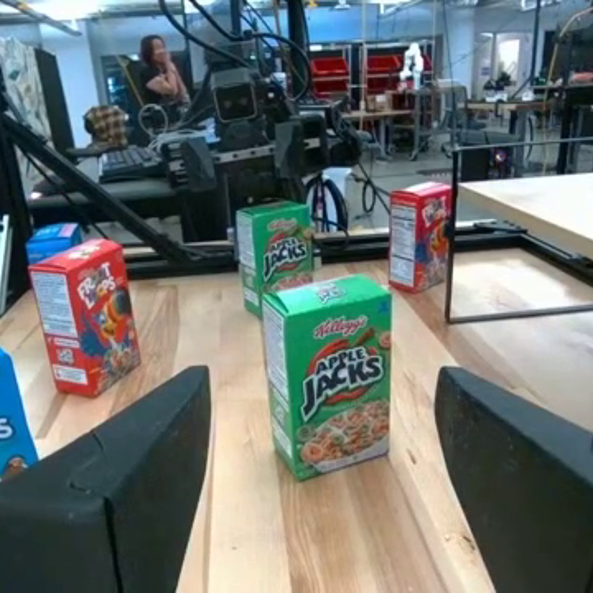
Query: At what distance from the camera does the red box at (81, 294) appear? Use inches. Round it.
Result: 17 in
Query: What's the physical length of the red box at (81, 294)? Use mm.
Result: 126 mm
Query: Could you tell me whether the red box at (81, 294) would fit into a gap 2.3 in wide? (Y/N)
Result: N
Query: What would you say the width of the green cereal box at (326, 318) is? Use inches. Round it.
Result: 3 in
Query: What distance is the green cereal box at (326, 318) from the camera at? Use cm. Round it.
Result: 32 cm
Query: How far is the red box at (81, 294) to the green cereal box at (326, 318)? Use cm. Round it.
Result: 23 cm
